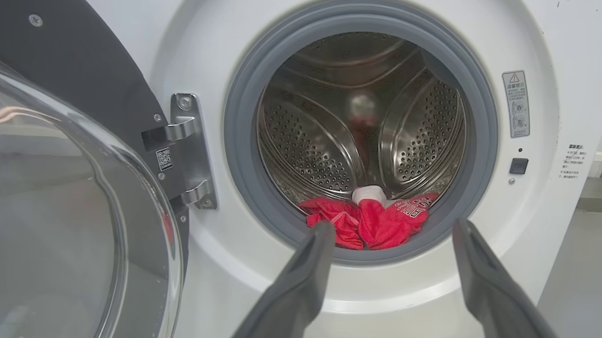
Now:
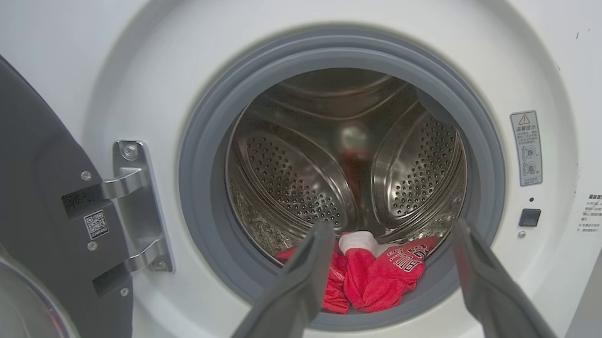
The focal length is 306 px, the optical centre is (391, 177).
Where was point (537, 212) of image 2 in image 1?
[524, 161]
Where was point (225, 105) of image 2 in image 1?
[264, 63]
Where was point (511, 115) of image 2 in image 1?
[503, 74]
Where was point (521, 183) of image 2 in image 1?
[512, 135]
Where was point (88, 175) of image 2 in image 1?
[159, 118]
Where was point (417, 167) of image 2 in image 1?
[421, 134]
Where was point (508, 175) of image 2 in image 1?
[500, 128]
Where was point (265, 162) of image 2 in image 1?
[281, 129]
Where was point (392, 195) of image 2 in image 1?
[398, 162]
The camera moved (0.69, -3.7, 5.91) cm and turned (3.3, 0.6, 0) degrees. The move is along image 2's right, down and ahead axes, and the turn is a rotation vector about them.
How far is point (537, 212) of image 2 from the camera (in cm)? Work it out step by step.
Match in image 1: (524, 161)
Lens distortion: small
Corrected for the turn = (524, 161) rotated by (-3.3, -0.6, 0) degrees = (520, 179)
Parallax in y = 179 - 212 = -33 px
Pixels from centre = 179 - 177 = 2 px
Depth = (focal length * move down - pixels from centre * move ahead) / parallax = (306 * (-3.7) - 2 * 5.91) / (-33) = (-1132.2 - 11.82) / (-33) = -1144.02 / (-33) = 34.7 cm
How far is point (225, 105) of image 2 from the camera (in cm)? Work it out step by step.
Match in image 1: (264, 63)
Lens distortion: small
Corrected for the turn = (264, 63) rotated by (-3.3, -0.6, 0) degrees = (263, 82)
Parallax in x = 263 - 225 = 38 px
Pixels from centre = 263 - 391 = -128 px
Depth = (focal length * move right - pixels from centre * move ahead) / parallax = (306 * 0.69 - (-128) * 5.91) / 38 = (211.14 - (-756.48)) / 38 = 967.62 / 38 = 25.5 cm
